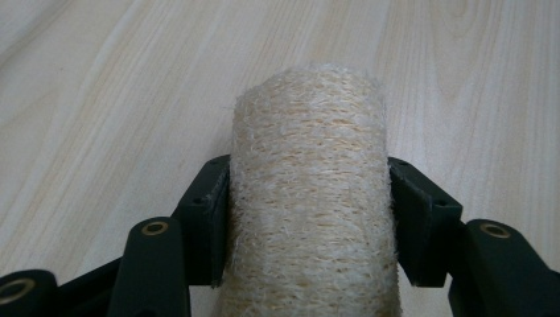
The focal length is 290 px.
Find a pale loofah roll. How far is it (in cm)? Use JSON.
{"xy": [312, 267], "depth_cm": 5.3}
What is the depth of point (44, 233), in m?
0.105
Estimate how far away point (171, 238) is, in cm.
6.2
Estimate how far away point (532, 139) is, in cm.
12.7
